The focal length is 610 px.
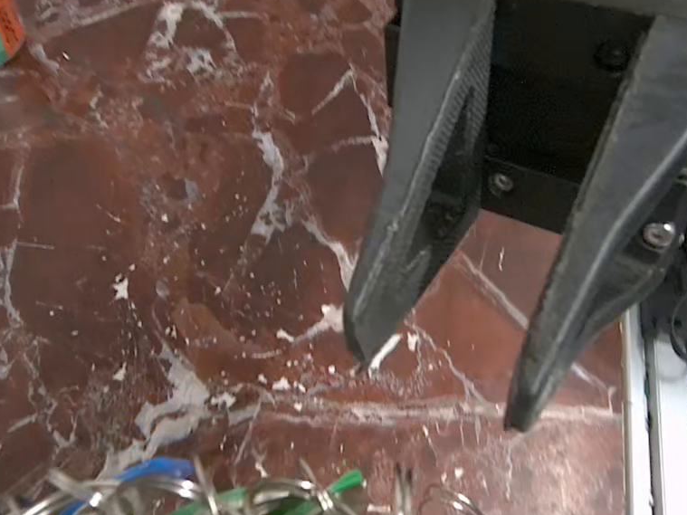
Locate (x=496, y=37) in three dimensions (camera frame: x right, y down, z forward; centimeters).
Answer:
(3.8, -5.0, 14.2)

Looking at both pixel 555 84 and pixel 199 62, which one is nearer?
pixel 555 84

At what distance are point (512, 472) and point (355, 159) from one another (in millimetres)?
223

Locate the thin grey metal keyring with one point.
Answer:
(403,507)

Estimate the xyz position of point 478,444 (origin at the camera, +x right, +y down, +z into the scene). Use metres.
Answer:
(0.079, 0.099, 0.345)

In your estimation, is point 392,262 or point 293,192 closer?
point 392,262

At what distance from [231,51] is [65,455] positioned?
0.296m

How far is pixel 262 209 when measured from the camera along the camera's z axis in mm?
415

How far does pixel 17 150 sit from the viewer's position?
42.6 centimetres

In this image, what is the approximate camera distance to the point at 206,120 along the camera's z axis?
1.478ft

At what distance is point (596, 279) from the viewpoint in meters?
0.107

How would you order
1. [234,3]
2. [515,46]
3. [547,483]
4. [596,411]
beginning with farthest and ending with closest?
[234,3] > [596,411] > [547,483] > [515,46]

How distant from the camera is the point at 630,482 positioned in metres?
0.339

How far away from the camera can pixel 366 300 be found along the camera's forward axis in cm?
11.4

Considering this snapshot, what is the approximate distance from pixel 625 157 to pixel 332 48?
0.419 metres

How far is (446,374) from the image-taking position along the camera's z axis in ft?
1.197

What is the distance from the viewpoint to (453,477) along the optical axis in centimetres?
33.6

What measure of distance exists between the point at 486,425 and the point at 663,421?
0.367 feet
